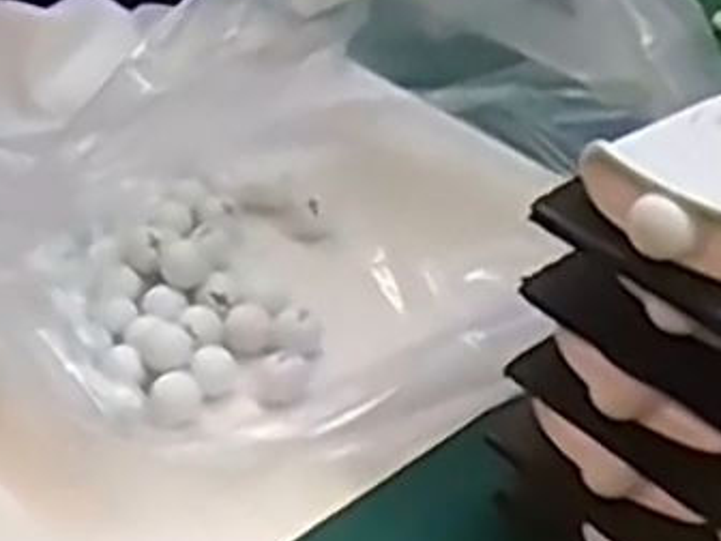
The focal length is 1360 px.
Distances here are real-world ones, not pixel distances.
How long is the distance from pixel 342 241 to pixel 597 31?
0.122m

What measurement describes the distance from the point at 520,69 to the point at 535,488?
0.236 meters

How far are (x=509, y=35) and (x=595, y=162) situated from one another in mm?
248

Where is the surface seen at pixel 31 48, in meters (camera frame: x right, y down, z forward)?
(-0.140, -0.095, 0.573)

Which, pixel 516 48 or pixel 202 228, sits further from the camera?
pixel 516 48

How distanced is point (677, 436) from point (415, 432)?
3.69 inches

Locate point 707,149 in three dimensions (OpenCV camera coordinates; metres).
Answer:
(0.087, -0.030, 0.352)

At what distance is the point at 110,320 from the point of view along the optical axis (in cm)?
45.0

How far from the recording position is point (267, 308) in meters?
0.465

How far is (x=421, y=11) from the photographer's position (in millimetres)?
578

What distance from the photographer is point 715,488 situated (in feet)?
1.139

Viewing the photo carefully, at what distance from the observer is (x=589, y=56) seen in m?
0.494

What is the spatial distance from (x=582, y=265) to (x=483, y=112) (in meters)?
0.241

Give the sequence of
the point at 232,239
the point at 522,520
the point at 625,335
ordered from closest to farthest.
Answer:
the point at 625,335
the point at 522,520
the point at 232,239

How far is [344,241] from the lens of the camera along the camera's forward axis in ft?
1.713

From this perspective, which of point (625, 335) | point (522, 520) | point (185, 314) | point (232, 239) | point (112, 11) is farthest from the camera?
point (112, 11)

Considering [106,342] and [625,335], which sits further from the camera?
[106,342]

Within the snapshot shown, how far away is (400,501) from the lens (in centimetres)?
41.5

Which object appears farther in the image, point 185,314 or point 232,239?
point 232,239

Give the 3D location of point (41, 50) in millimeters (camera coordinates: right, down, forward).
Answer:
(-136, -94, 575)

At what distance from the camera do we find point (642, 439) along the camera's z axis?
35.5 cm

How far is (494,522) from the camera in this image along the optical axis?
41.3cm

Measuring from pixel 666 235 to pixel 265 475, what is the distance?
14.2cm
